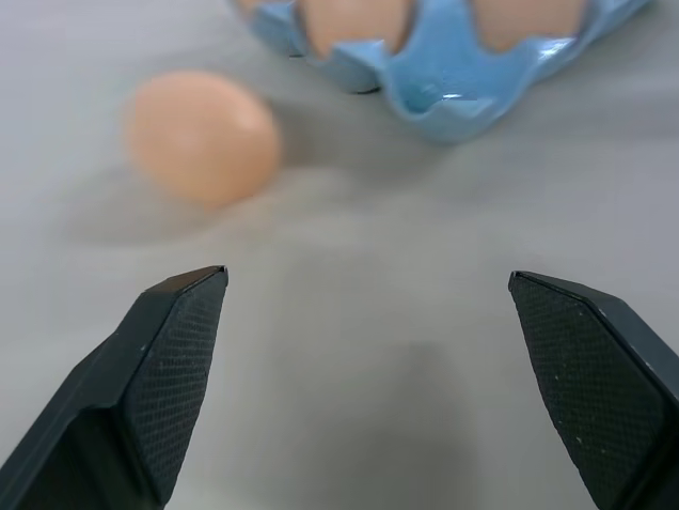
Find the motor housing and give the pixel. Not in this picture
Do you see a loose egg anywhere? Yes
